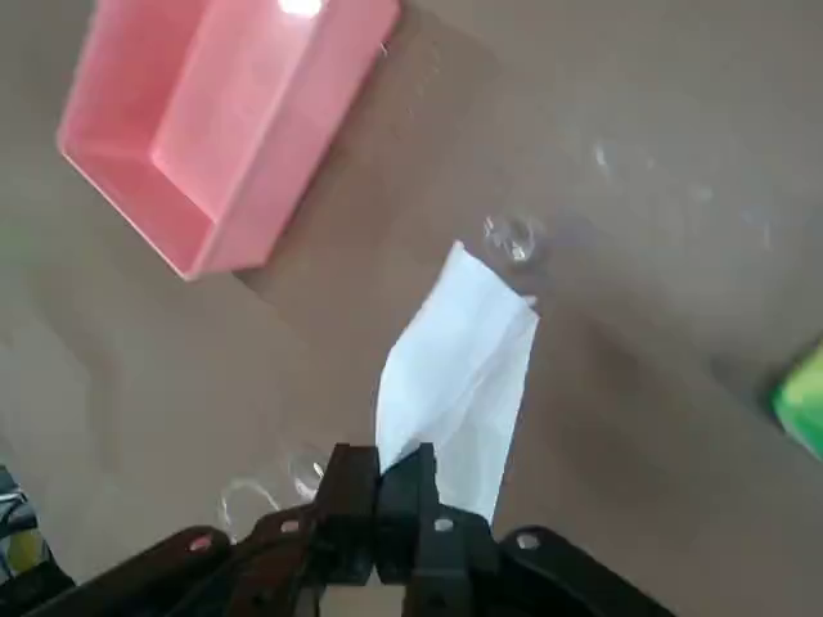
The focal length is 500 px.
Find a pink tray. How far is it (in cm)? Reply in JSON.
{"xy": [207, 108], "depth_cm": 56.1}
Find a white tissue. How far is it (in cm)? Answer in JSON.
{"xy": [453, 379], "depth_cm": 14.7}
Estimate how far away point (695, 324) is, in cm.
37.6
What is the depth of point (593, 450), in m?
0.420
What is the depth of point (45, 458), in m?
0.801
